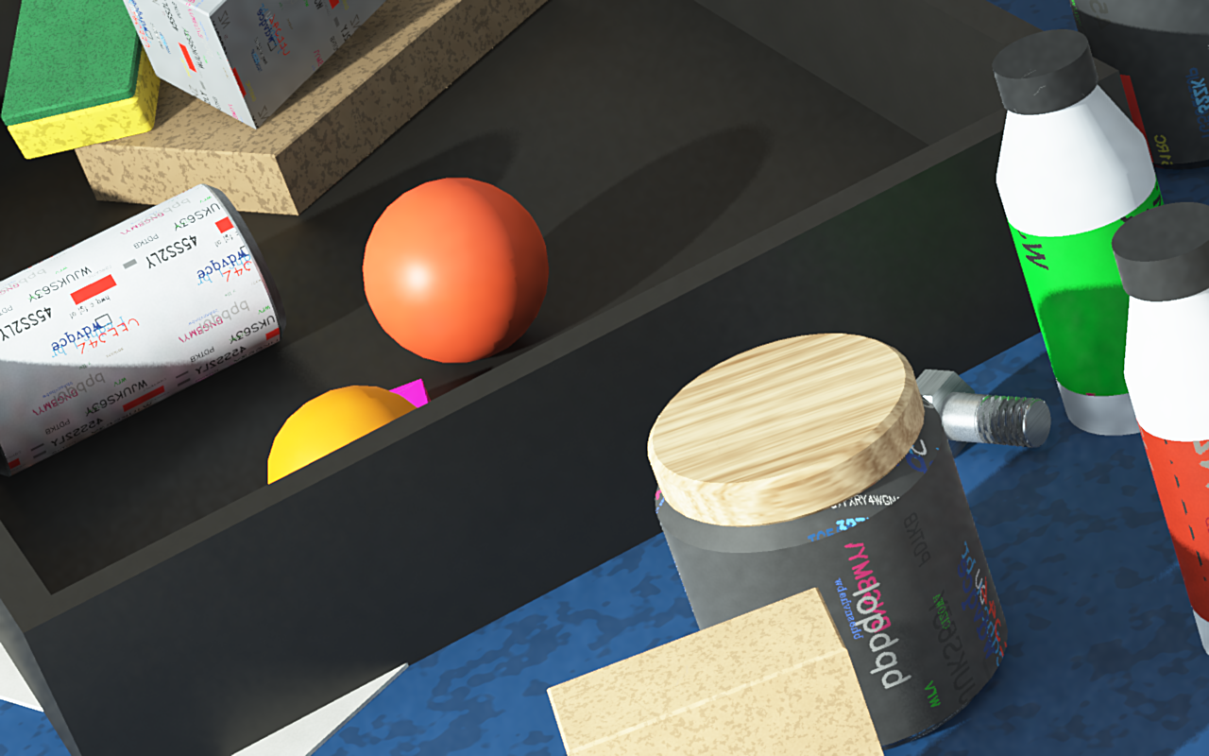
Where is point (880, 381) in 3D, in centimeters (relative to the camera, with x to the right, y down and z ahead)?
(7.8, 0.1, 105.2)

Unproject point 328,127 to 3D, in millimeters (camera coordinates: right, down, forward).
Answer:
(-112, -102, 1511)

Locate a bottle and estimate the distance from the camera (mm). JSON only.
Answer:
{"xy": [1073, 215], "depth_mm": 1136}

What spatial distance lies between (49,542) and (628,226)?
0.248 m

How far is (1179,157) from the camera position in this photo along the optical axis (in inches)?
51.18

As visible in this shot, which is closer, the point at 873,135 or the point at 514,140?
the point at 873,135

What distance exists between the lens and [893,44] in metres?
1.365

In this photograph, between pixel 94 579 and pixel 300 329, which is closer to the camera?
pixel 94 579

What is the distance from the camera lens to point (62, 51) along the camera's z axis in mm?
1560

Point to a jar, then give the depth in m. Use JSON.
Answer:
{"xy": [833, 516], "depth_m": 1.031}

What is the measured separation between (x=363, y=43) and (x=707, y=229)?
0.242 m

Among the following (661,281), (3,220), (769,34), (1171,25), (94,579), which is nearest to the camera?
(94,579)

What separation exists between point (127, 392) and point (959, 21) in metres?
0.335

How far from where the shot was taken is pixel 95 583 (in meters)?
1.146

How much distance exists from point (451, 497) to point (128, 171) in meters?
0.423

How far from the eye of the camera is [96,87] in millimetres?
1537

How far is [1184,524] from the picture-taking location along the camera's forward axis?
3.385ft

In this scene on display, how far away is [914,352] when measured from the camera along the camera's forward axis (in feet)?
4.030

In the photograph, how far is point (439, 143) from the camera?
1520 mm
